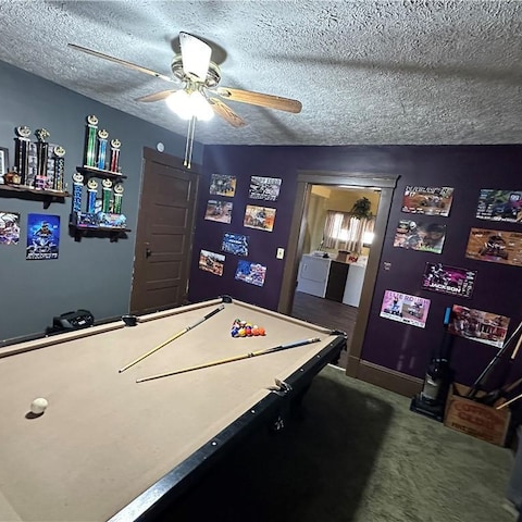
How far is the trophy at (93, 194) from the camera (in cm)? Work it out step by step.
Edge pixels: (92, 178), (91, 214)
Actual span ≈ 35.2 cm
Span in pixels = √((92 - 91)² + (214 - 178)²) = 36 px
Focal length ≈ 310 px
Depth = focal length · actual span / span in pixels = 310 · 35.2 / 36 = 303.1 cm
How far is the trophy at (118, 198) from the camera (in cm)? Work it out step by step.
Edge pixels: (119, 183), (116, 214)
Actual span ≈ 32.8 cm
Span in pixels = √((119 - 116)² + (214 - 183)²) = 31 px
Depth = focal length · actual span / span in pixels = 310 · 32.8 / 31 = 328.0 cm
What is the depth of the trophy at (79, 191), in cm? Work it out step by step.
Edge pixels: (78, 172), (78, 215)
Actual span ≈ 40.8 cm
Span in pixels = 215 - 172 = 43 px
Depth = focal length · actual span / span in pixels = 310 · 40.8 / 43 = 294.1 cm
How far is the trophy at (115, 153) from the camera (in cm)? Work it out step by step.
Edge pixels: (115, 138), (114, 172)
Actual span ≈ 34.1 cm
Span in pixels = √((115 - 114)² + (172 - 138)²) = 34 px
Depth = focal length · actual span / span in pixels = 310 · 34.1 / 34 = 310.9 cm
